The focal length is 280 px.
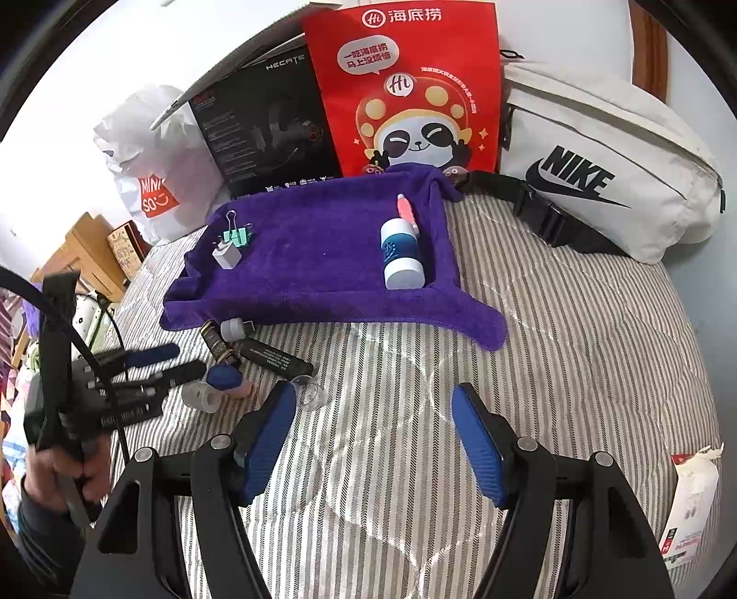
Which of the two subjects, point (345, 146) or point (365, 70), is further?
point (345, 146)

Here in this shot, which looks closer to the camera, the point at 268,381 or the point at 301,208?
the point at 268,381

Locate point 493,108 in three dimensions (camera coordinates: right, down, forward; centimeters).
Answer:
(15.1, -26.0, 26.8)

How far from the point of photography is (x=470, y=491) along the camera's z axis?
162 mm

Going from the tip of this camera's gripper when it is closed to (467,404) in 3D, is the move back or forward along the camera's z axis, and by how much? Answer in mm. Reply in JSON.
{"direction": "back", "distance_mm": 31}

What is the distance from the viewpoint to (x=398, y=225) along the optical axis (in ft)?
0.90

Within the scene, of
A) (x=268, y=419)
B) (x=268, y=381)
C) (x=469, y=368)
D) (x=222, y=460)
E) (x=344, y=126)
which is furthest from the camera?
(x=344, y=126)

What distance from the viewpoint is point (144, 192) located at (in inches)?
13.11

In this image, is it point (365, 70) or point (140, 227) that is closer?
point (365, 70)

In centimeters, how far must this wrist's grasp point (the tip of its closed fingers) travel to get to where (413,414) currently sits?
9.1

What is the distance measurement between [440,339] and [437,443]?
8.8 cm

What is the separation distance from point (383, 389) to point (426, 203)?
0.761ft

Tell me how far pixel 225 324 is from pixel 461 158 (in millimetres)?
362

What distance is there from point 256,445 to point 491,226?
0.33m

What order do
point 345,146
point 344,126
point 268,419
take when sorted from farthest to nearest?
1. point 345,146
2. point 344,126
3. point 268,419

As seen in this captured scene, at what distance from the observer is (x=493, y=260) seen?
0.28 meters

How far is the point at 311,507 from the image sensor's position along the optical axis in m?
0.17

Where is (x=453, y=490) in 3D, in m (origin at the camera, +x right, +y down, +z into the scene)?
(0.056, 0.125, 0.165)

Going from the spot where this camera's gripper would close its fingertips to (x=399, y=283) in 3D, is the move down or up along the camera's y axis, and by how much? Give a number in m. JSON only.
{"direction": "up", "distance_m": 0.062}

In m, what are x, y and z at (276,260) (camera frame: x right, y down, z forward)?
(-0.120, -0.064, 0.330)

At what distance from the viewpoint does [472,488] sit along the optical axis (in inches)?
6.44

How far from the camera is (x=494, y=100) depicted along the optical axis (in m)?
0.26

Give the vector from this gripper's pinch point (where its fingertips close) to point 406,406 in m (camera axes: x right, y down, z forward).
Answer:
(0.024, 0.036, 0.081)

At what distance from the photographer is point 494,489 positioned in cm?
6.4

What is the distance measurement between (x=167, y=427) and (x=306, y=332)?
19.2 centimetres

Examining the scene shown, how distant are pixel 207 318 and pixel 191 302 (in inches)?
1.03

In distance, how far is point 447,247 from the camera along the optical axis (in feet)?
0.82
